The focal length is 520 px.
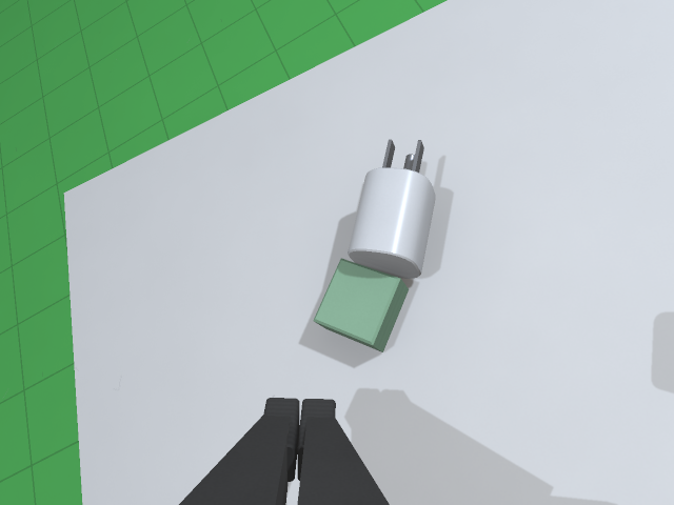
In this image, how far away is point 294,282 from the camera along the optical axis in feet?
0.780

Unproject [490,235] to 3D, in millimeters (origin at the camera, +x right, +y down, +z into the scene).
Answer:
(64, -7, 215)

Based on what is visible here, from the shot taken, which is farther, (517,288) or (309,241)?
(309,241)

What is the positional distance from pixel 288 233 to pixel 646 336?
15.3cm

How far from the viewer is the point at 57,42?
0.368 meters

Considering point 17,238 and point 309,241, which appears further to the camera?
point 17,238

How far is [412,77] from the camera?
25.6 centimetres

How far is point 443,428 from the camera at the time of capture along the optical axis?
19.5 centimetres

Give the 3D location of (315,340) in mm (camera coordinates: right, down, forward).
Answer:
(-9, 38, 225)

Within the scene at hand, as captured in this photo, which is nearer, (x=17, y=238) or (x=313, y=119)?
(x=313, y=119)

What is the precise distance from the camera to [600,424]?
179 millimetres

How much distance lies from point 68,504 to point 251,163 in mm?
183

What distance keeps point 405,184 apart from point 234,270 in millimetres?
98

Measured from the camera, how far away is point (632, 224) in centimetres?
19.9

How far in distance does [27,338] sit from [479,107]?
0.862 ft

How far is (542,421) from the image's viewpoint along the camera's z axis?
7.30 inches

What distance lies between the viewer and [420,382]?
0.204 m
